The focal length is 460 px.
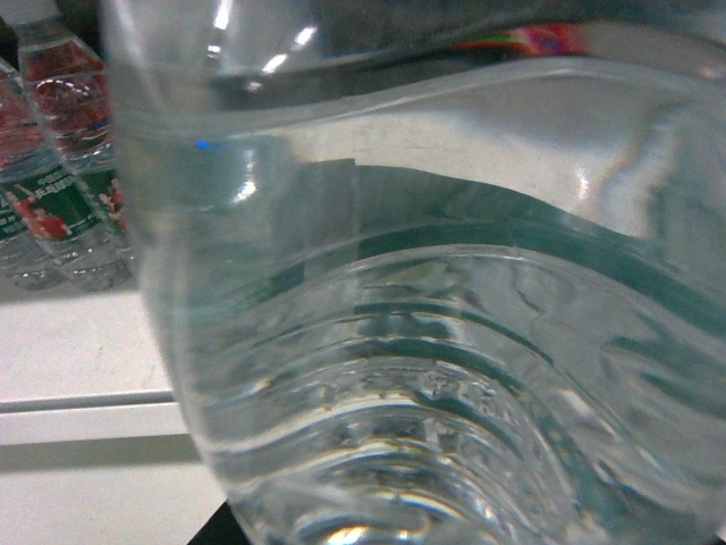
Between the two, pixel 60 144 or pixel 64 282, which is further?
pixel 64 282

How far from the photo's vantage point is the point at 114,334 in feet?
1.210

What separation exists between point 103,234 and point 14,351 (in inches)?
4.77

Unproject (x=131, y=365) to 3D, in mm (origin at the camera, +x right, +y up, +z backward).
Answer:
(-185, -62, -343)

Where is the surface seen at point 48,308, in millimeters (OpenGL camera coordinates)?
(-292, -22, -402)

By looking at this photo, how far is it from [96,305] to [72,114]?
18.4 cm

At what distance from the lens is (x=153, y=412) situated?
0.321 meters

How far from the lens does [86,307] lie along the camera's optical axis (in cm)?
39.6

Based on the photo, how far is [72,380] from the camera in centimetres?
33.8

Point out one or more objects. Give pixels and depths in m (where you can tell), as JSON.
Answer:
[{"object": "water bottle", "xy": [431, 342]}, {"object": "shelf", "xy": [68, 342], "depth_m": 0.368}]

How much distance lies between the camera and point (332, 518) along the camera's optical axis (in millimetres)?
109

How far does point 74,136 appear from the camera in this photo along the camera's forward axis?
11.25 inches

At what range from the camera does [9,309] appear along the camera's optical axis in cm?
40.7

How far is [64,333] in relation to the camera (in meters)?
0.377

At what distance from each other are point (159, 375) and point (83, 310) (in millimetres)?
122

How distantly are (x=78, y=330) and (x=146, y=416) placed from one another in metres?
0.115
